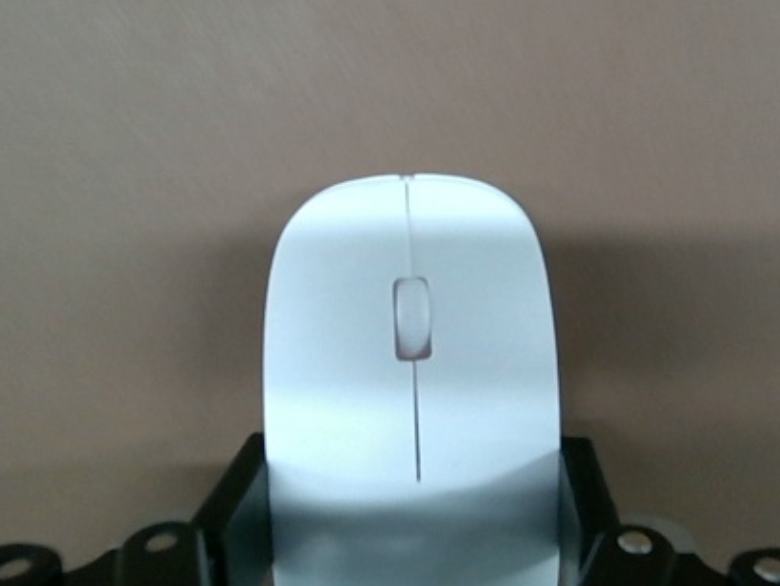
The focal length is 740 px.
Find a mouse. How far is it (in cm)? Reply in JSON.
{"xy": [413, 377], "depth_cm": 14.6}
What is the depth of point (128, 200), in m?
0.158
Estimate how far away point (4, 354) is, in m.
0.158
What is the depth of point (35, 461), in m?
0.161
